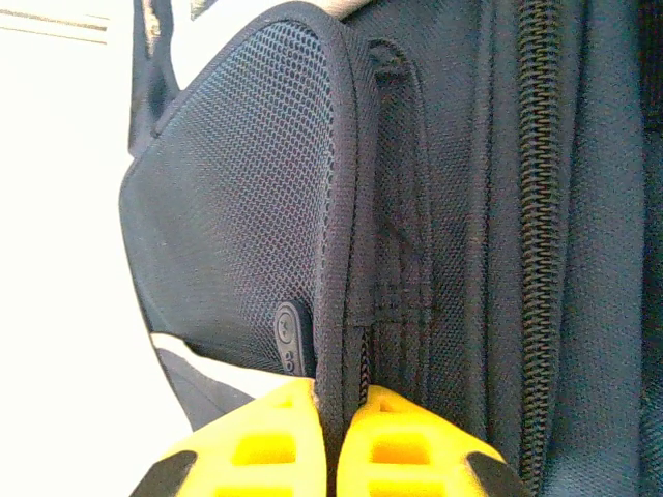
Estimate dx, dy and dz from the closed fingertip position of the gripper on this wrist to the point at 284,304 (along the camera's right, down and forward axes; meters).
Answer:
(-0.012, -0.022, 0.011)

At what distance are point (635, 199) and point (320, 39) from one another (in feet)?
0.244

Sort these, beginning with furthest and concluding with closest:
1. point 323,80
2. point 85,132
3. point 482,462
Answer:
point 85,132
point 323,80
point 482,462

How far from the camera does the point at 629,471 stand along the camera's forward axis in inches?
3.53

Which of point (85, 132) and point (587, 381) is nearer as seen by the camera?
point (587, 381)

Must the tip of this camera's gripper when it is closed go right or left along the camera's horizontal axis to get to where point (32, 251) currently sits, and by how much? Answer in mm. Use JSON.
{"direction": "left", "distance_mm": 402}

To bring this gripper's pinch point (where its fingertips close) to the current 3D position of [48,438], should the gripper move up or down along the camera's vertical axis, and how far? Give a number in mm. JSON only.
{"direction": "down", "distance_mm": 220}

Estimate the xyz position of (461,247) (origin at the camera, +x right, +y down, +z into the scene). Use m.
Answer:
(0.030, -0.001, 0.094)

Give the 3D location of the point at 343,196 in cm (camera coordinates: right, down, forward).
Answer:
(0.2, -1.1, 8.0)

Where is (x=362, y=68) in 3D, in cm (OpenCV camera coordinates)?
(0.6, -3.8, 8.4)

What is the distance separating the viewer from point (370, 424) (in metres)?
0.073

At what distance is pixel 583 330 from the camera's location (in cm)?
8.9

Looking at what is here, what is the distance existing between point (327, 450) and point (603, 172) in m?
0.081

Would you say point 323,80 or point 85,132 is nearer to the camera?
point 323,80

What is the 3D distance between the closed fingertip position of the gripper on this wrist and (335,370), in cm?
1.9

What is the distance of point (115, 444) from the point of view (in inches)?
23.88

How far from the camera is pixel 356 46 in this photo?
85mm

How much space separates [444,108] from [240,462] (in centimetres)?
8.5

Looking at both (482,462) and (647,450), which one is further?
(647,450)

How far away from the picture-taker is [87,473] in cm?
58.3

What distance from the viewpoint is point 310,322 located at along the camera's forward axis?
0.099m

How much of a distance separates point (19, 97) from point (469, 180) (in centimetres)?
65.8

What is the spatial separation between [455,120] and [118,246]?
625 mm

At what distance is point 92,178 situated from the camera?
591 millimetres

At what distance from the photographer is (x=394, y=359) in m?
0.094

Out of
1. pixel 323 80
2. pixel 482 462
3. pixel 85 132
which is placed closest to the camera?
pixel 482 462

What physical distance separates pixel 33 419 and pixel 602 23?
0.702m
